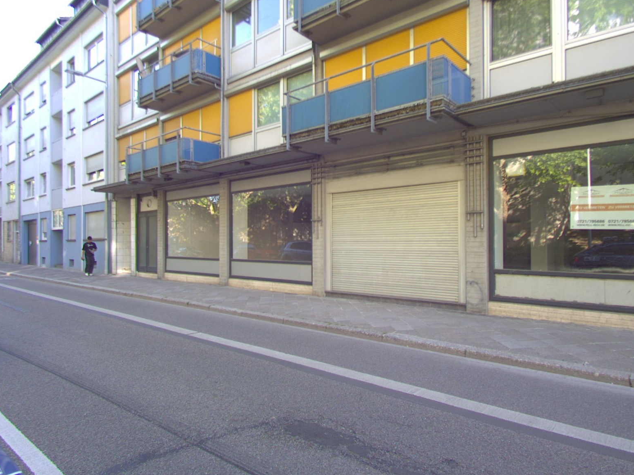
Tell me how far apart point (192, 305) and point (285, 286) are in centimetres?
260

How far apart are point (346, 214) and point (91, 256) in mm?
13725

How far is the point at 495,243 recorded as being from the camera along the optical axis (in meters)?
7.90

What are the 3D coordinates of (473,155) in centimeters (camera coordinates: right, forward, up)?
(304, 806, 155)

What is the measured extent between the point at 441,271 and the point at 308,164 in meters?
4.39

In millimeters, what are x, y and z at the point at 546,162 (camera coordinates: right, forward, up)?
(4570, 8270, 1453)

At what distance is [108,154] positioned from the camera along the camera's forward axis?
731 inches

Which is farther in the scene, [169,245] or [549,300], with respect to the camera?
[169,245]

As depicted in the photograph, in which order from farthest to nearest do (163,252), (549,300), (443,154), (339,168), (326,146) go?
(163,252) > (339,168) > (326,146) > (443,154) > (549,300)

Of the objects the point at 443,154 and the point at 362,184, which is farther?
the point at 362,184

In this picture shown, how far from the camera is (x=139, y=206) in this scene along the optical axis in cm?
1695

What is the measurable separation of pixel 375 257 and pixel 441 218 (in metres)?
1.78

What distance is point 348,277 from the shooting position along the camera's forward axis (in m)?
10.0

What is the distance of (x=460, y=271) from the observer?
831 centimetres

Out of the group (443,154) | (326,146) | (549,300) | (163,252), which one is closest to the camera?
(549,300)

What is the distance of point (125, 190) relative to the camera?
1680 cm

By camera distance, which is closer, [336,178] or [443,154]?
[443,154]

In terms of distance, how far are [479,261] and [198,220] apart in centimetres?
1198

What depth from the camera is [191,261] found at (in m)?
14.5

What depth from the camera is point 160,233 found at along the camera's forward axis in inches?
614

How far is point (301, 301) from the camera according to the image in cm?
976

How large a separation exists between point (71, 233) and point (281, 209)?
38.9 ft

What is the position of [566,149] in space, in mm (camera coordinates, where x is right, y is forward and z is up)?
(4292, 7173, 1478)
